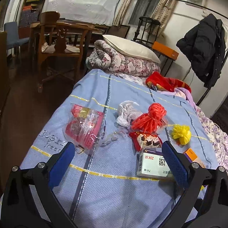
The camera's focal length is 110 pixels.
<question>depth check: the blue bedspread at column 100, row 184 beyond the white carton at column 153, row 164? (yes/no)</question>
<answer>no</answer>
<question>depth check: the point at column 71, row 99 beyond the point at column 81, row 119? (yes/no)</question>
<answer>yes</answer>
<question>depth check: the point at column 110, row 152 beyond the point at column 112, row 80? (yes/no)</question>
<answer>no</answer>
